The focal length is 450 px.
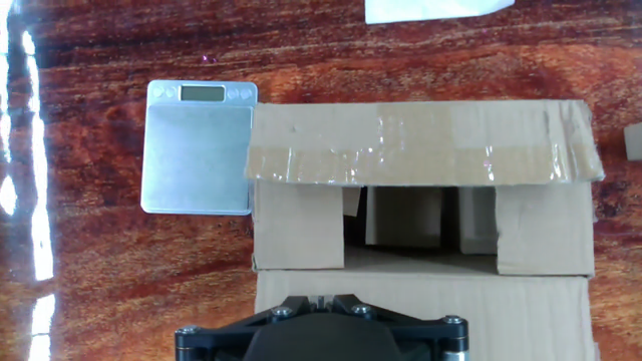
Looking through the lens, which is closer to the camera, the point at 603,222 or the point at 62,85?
the point at 603,222

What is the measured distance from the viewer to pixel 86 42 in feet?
1.500

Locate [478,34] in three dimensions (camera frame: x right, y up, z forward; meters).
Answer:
(0.145, 0.143, 0.428)

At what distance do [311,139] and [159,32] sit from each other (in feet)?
0.841

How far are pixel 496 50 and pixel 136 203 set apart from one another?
0.373m

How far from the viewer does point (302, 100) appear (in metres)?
0.438

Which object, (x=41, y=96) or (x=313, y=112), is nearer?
(x=313, y=112)

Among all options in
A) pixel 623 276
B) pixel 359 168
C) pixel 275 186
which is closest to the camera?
pixel 359 168

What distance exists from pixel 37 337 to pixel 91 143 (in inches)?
7.74

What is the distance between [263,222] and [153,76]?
234mm

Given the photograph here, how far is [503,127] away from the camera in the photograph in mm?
278

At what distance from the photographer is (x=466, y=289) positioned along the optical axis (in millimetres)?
296

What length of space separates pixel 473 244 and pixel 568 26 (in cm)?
23.2

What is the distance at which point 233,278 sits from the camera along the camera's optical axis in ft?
1.419

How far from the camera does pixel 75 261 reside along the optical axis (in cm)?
44.5

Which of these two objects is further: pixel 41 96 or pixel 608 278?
pixel 41 96

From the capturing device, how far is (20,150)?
17.95 inches

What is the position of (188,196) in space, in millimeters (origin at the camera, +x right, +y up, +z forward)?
(-129, -8, 427)

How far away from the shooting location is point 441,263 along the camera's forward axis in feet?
1.086

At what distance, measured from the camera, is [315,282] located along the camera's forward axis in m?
0.304

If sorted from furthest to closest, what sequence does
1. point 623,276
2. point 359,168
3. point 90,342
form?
point 90,342 > point 623,276 > point 359,168

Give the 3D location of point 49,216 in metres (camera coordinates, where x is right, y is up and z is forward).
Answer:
(-0.272, -0.029, 0.450)

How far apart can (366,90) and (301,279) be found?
20.8cm
